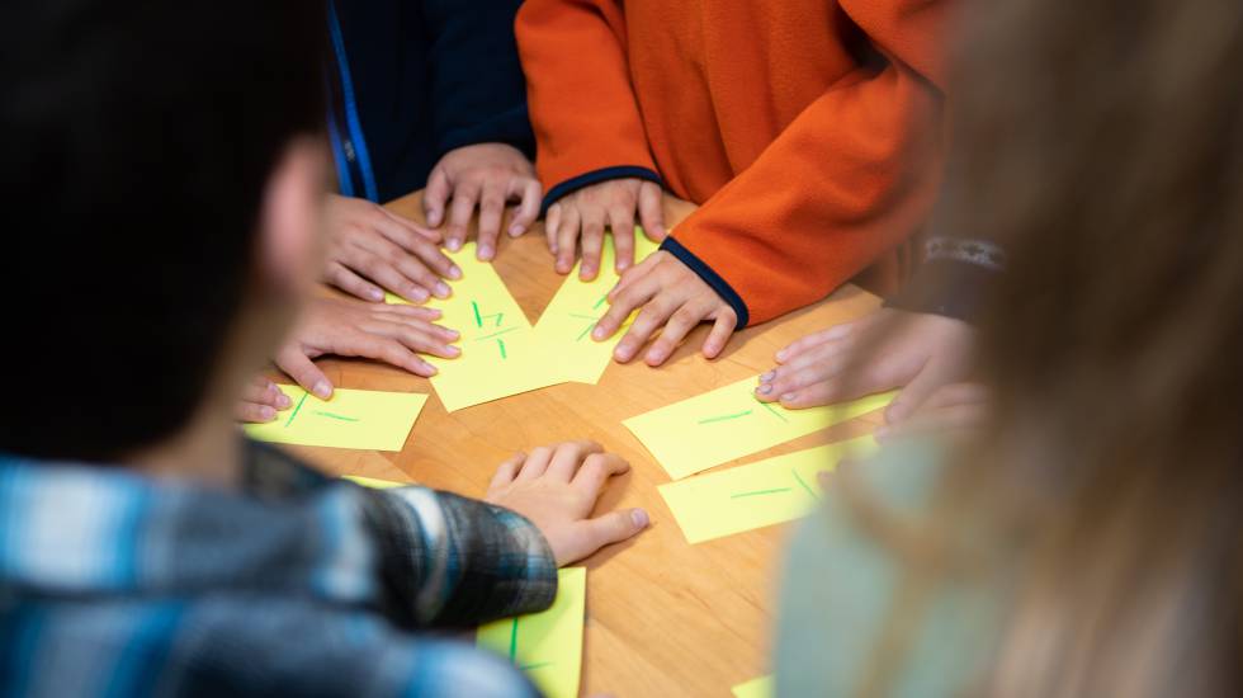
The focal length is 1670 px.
Question: Need depth of the yellow sticky note near <731, 427> from the camera. A rough figure will do.
Answer: 1.03 metres or so.

